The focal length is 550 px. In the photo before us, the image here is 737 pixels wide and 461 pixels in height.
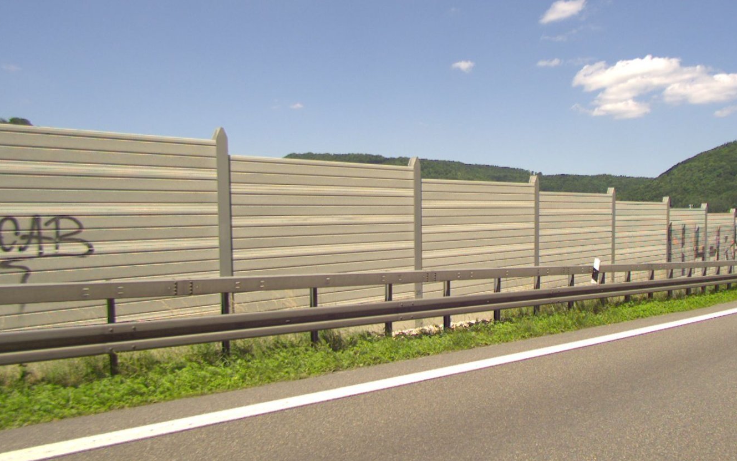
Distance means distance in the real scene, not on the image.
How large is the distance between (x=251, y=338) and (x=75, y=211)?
109 inches

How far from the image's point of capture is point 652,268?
47.3ft

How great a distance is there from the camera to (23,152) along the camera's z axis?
723 cm

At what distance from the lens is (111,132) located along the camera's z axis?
25.6ft

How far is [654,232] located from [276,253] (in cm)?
1382

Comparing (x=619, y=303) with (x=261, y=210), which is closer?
(x=261, y=210)

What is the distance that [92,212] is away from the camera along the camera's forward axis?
25.2ft

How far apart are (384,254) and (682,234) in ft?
46.4

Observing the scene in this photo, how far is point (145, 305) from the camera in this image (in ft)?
26.4

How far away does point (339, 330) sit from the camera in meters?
8.49

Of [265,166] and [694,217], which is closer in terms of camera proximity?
[265,166]

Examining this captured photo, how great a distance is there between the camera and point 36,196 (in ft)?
24.1

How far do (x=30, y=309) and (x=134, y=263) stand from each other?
1308 mm

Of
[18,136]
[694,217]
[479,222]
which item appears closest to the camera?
[18,136]

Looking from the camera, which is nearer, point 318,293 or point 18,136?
point 18,136

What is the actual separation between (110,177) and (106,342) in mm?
2611

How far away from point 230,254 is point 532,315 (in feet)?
18.9

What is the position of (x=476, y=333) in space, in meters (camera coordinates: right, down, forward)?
(1.80, 1.65, 9.02)

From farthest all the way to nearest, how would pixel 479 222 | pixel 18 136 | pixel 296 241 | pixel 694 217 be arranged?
1. pixel 694 217
2. pixel 479 222
3. pixel 296 241
4. pixel 18 136

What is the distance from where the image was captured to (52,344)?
5.81 metres

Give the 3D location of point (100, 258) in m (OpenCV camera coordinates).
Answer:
(-3.58, 0.38, 7.75)

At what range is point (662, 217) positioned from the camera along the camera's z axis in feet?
59.0

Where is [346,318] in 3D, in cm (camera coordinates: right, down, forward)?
(-31, 120, 780)
